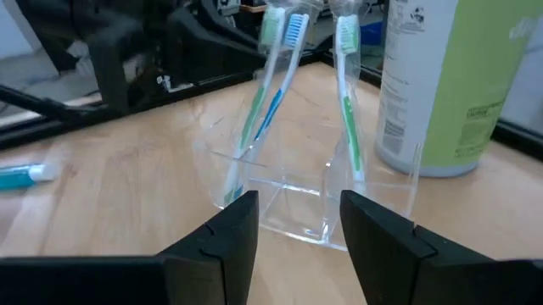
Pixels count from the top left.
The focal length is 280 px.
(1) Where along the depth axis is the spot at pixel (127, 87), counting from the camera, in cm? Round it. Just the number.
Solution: 18
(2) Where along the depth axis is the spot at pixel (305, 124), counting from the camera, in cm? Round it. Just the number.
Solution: 40
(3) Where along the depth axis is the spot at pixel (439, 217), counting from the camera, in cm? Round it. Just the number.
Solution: 24
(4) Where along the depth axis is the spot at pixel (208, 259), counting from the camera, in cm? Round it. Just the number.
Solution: 6
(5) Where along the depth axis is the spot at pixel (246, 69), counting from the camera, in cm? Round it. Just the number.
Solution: 24
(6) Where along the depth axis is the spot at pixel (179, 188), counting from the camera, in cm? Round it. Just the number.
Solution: 32
